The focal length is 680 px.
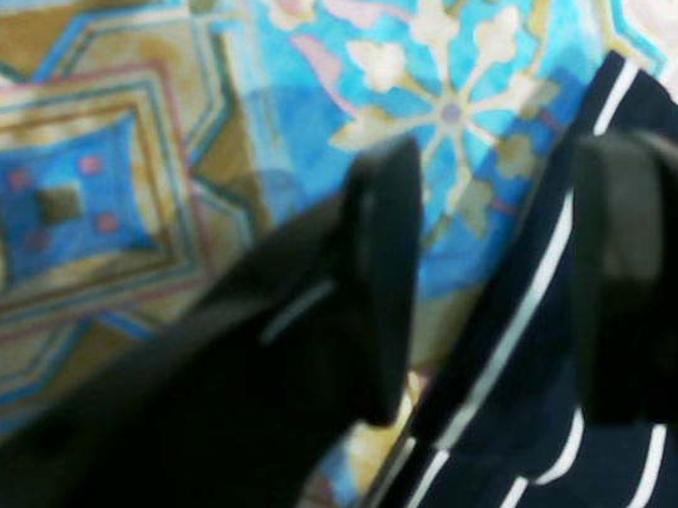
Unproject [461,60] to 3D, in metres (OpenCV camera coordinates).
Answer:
(0.032, -0.051, 0.174)

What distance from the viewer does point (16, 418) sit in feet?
0.546

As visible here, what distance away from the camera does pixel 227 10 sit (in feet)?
0.547

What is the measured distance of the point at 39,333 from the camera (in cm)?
16.7

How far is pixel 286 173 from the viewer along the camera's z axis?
0.558ft

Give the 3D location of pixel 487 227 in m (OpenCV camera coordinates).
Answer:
(0.039, -0.007, 0.177)

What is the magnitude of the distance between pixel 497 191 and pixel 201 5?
83mm

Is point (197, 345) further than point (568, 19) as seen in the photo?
No

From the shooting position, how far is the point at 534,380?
0.173 metres

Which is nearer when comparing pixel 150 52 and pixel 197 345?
pixel 197 345

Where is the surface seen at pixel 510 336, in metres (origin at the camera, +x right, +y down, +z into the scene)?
(0.044, 0.022, 0.172)

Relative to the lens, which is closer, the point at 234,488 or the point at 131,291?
the point at 234,488

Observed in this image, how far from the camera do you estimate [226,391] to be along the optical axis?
7.9 cm

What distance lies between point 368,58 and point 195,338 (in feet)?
0.359

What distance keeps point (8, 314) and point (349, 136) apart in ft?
0.266

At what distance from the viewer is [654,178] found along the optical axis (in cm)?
8.4

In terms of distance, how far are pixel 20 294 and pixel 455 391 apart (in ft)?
0.322

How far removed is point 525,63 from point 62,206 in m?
0.115

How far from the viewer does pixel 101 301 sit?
0.550 ft

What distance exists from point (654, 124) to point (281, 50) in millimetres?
101

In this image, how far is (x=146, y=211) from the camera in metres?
0.168
